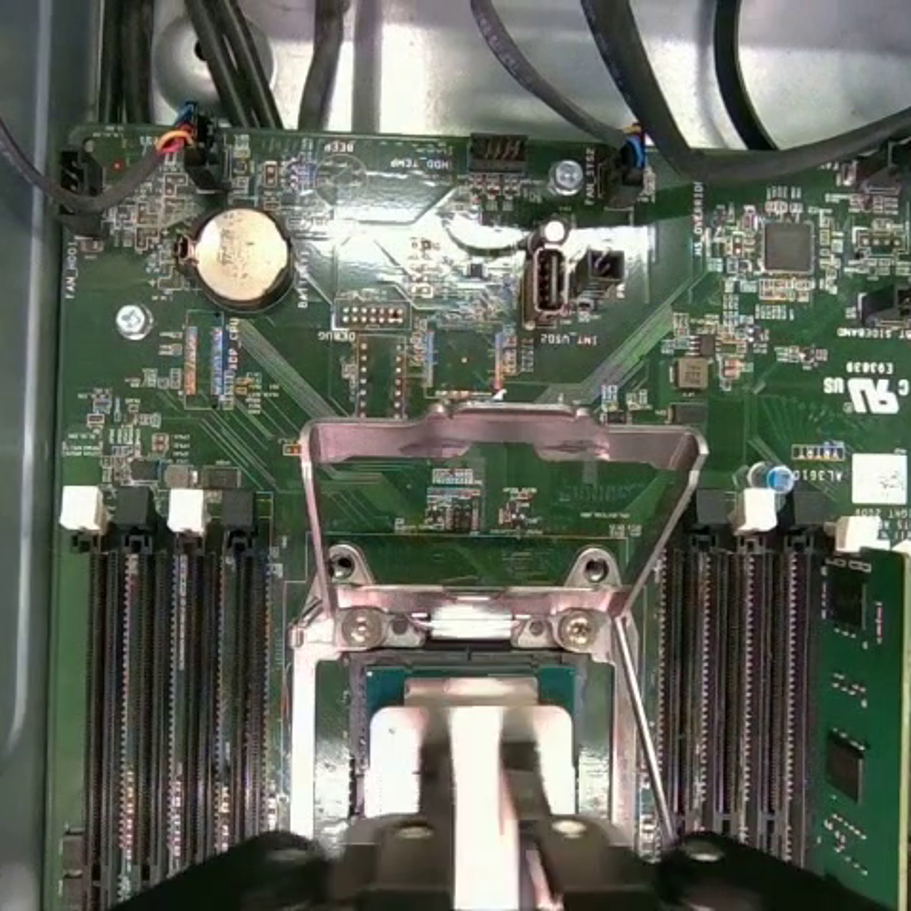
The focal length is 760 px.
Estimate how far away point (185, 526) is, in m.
0.146
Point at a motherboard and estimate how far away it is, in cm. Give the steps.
Pixel: (790, 403)
Edges: (547, 143), (547, 782)
Size in pixels = 782 - 143 = 639 px
Physical size: about 13.7 cm
Depth = focal length * physical size / size in pixels = 760 * 13.7 / 639 = 16.3 cm
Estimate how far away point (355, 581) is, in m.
0.163
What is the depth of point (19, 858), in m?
0.154
